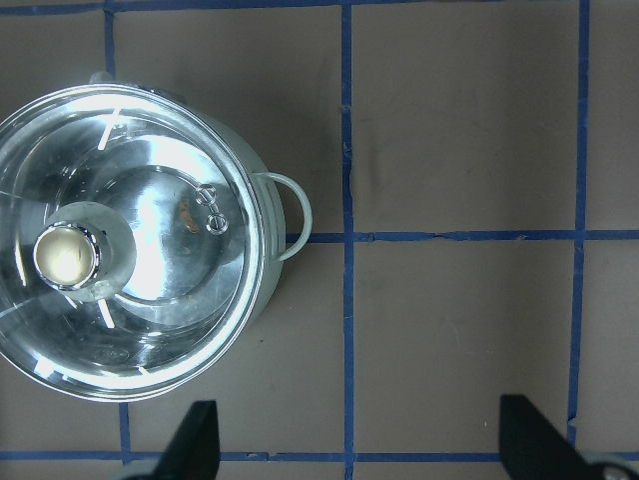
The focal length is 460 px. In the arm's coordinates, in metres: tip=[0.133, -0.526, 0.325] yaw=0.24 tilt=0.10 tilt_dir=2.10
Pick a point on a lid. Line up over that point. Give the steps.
Lid: at (130, 240)
Where the gripper would land: (343, 289)
Offset right in the picture ≈ -0.149 m
Offset up in the picture ≈ 0.058 m
Picture right, in the arm's axes = (cos(yaw), sin(yaw)) = (cos(0.24), sin(0.24)) = (0.971, 0.238)
Picture up, in the arm's axes = (-sin(yaw), cos(yaw)) = (-0.238, 0.971)
Move = offset right · picture right + offset up · picture up = -0.149 · (0.971, 0.238) + 0.058 · (-0.238, 0.971) = (-0.158, 0.021) m
Goal = tip + move = (0.133, -0.526) + (-0.158, 0.021) = (-0.025, -0.505) m
Distance to move = √((-0.158)² + 0.021²) = 0.159 m
Lined up before moving (within 0.02 m)? 0.159 ≥ 0.02, so no
